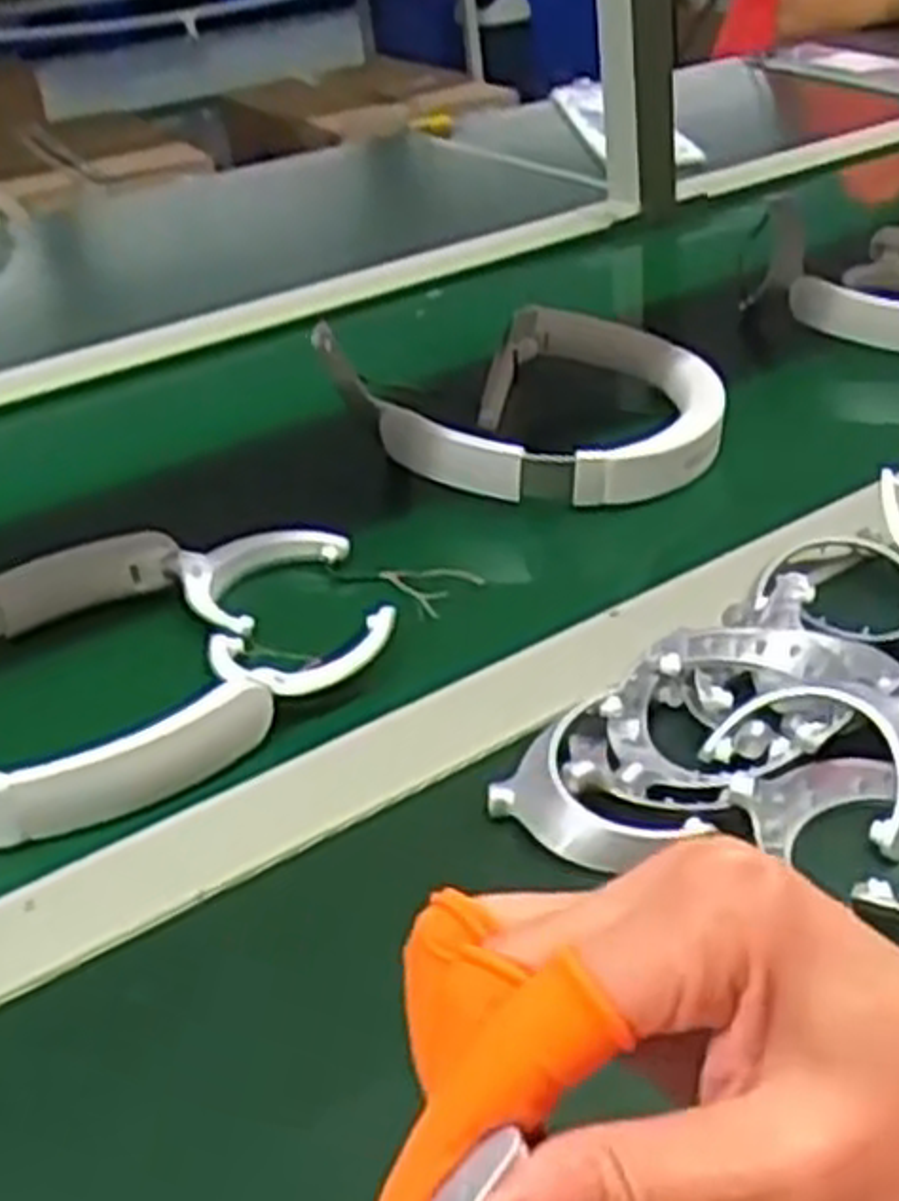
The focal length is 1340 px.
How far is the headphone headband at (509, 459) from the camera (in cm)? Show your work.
Edges: (330, 374), (727, 405)
Physical size ≈ 19.5 cm
Size in the image = √((727 − 330)² + (405 − 374)²) = 398 px
Distance from the camera = focal length × physical size ÷ size in the image = 1340 × 19.5 ÷ 398 = 65.7 cm
